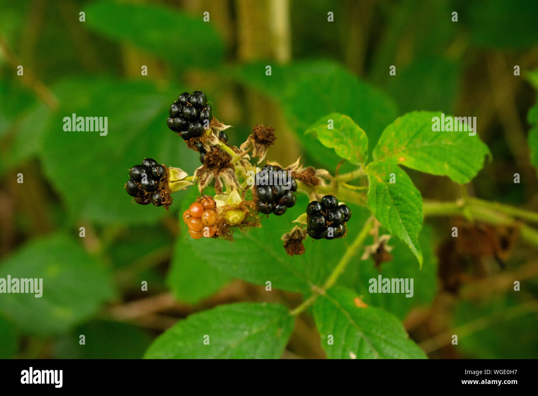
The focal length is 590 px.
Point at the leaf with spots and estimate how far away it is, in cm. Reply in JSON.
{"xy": [227, 334], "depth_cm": 22.9}
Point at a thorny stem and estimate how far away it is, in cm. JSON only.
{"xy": [337, 268], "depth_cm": 23.4}
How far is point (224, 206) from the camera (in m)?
0.19
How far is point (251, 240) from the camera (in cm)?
24.9
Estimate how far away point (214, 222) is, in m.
0.19
